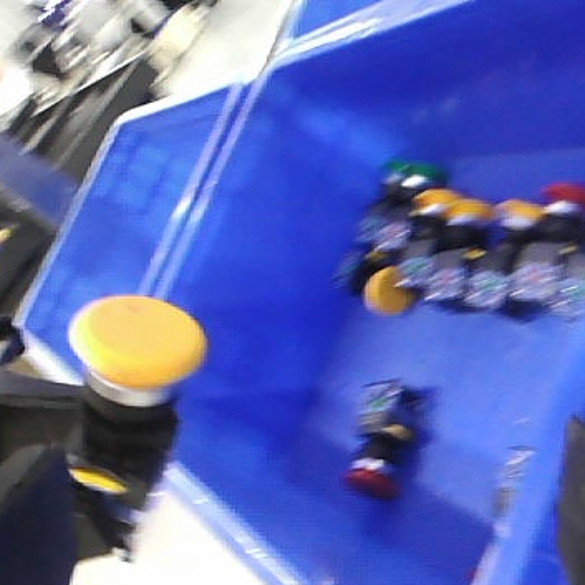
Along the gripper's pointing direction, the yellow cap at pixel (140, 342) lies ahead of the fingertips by 13 centimeters.
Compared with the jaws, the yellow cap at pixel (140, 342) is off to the left.
